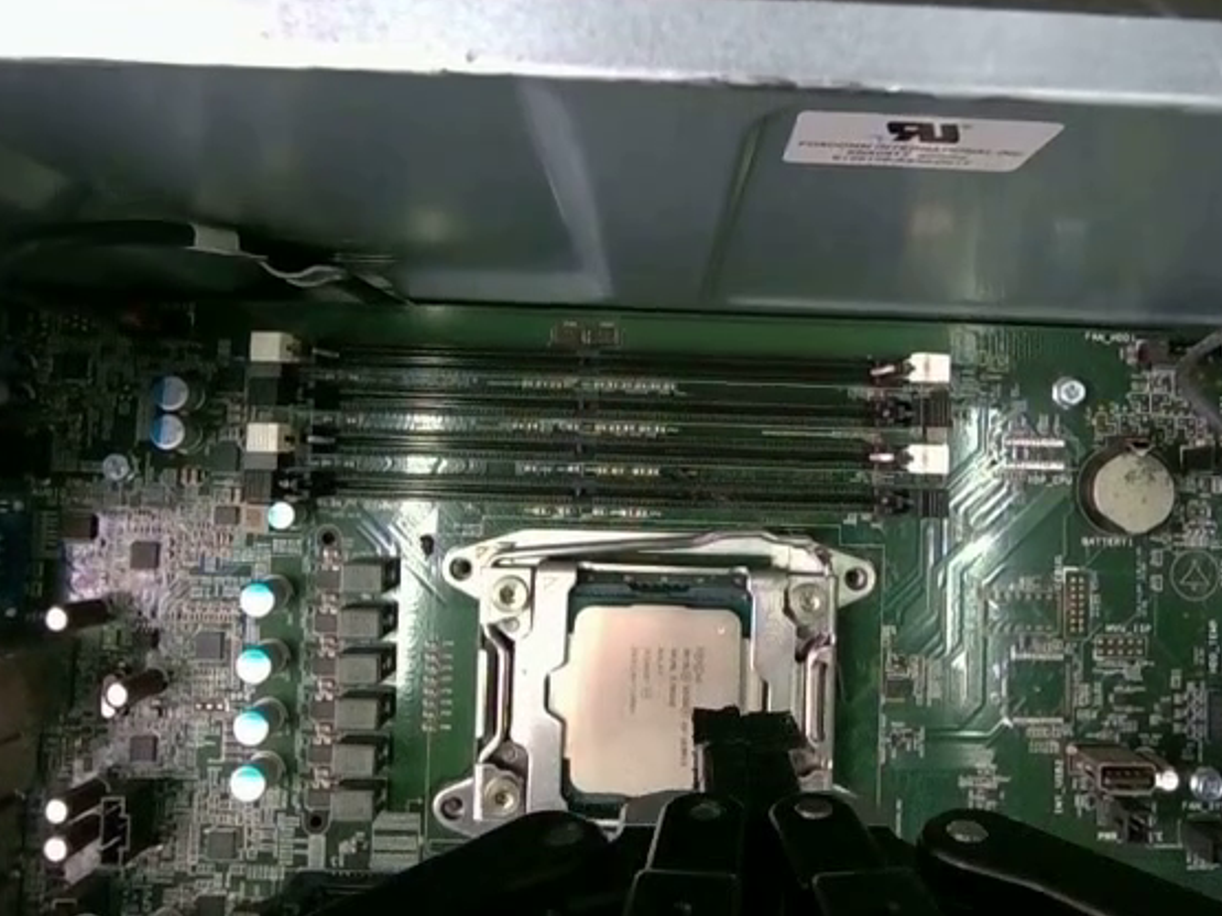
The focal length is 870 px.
To grasp the coin battery, what opening width is needed? Around 2.4 cm, I'd say.
I'm wondering how far the cpu cover at x=650, y=575 is from the coin battery at x=1121, y=489. My estimate is 11.5 cm.
